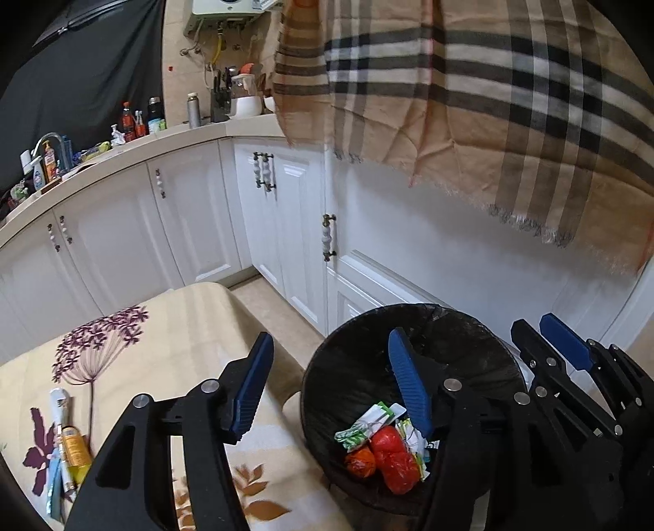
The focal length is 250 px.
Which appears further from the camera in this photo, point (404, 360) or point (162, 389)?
point (162, 389)

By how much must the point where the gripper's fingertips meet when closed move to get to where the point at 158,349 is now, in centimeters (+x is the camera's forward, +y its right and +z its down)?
(5.6, -16.0, 3.5)

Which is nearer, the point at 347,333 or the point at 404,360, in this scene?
the point at 404,360

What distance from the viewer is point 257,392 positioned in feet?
0.28

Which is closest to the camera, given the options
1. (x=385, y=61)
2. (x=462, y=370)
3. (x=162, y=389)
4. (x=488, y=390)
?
(x=162, y=389)

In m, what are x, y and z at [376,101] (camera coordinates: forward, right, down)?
(0.268, 0.060, -0.226)

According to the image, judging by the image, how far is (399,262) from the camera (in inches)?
17.36

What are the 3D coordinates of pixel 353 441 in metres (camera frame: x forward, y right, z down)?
(0.256, 0.028, 0.204)

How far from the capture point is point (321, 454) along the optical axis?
0.20m

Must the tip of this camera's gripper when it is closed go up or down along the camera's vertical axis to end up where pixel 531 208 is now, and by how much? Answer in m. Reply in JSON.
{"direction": "up", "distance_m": 0.102}

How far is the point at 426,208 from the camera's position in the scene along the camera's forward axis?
1.153 ft

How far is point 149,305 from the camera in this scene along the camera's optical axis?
232 millimetres

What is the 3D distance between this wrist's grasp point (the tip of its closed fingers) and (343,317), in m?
0.56

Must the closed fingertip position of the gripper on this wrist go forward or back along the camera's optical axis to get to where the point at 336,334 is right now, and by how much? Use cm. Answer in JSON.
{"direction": "forward", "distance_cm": 17.1}

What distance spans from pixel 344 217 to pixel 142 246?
817 millimetres

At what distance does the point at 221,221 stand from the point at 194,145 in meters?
0.35

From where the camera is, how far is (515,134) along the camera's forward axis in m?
0.16

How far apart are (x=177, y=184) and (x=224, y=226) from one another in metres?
0.29

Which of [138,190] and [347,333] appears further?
[138,190]

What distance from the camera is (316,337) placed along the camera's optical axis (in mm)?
924

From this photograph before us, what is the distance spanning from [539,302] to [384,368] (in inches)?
9.86

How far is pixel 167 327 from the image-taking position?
208 mm

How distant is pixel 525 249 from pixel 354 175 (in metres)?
0.32

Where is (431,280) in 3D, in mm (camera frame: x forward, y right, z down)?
(398, 168, 11)

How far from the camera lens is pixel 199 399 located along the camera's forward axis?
0.07m

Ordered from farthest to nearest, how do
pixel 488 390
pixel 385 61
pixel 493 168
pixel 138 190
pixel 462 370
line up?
pixel 138 190 > pixel 462 370 > pixel 488 390 > pixel 385 61 > pixel 493 168

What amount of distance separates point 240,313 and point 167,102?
1.42 metres
